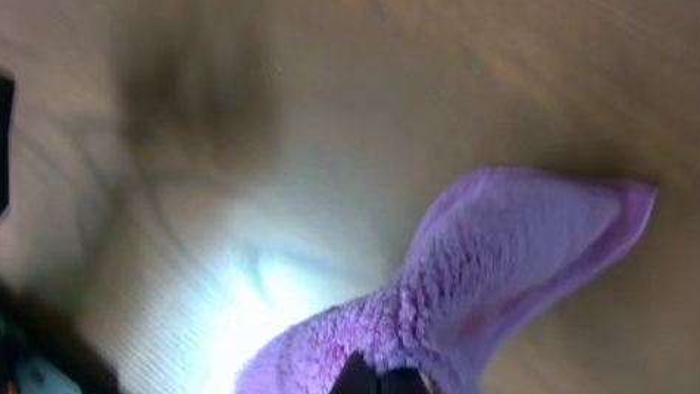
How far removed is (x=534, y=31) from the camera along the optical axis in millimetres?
351

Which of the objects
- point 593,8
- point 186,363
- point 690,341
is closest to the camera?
point 690,341

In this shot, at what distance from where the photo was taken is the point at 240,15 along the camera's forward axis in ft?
1.345

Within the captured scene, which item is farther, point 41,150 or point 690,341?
point 41,150

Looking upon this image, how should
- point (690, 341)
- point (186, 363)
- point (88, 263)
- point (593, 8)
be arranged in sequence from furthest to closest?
point (88, 263), point (186, 363), point (593, 8), point (690, 341)

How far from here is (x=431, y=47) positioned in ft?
1.210

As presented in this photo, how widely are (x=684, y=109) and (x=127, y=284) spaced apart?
1.505ft

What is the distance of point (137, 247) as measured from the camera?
16.50 inches

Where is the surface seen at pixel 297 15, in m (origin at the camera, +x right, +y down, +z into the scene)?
(-0.042, -0.149, 0.397)

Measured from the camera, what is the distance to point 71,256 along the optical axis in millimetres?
435

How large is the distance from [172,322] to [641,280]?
1.204ft

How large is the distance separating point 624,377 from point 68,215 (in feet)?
1.551

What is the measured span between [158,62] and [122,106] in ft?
0.165

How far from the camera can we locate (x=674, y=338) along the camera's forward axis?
12.37 inches

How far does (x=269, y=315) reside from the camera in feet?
1.266

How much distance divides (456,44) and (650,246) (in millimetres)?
203

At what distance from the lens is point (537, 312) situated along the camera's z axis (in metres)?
0.333

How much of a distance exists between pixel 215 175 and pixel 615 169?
1.019 ft

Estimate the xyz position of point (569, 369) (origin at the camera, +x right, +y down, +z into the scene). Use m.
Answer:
(0.157, 0.124, 0.329)

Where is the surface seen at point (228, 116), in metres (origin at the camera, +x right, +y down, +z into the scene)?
(-0.101, -0.067, 0.406)

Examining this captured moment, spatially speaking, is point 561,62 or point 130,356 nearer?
point 561,62

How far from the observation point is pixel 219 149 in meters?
0.406

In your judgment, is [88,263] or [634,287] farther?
[88,263]
